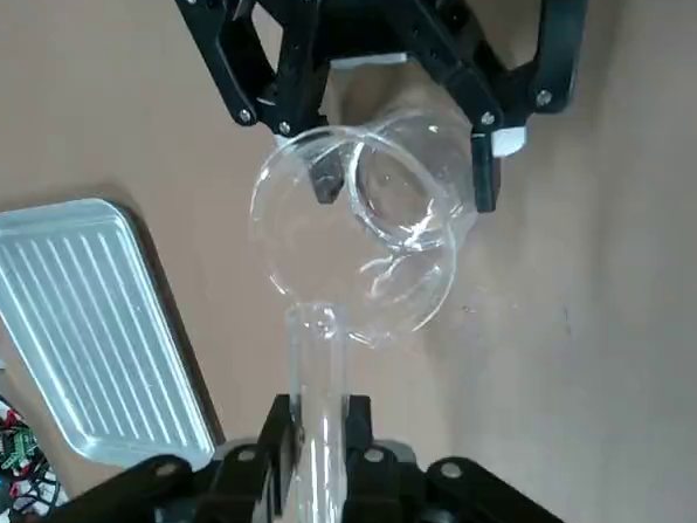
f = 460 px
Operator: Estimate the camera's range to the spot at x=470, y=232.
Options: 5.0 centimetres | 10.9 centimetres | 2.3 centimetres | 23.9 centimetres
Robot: 23.9 centimetres
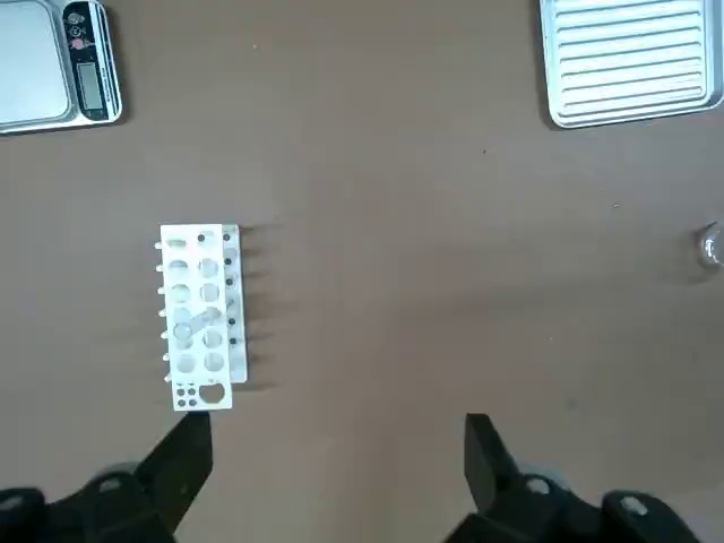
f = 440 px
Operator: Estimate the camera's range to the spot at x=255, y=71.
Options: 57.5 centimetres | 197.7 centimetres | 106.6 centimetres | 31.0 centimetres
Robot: 57.5 centimetres
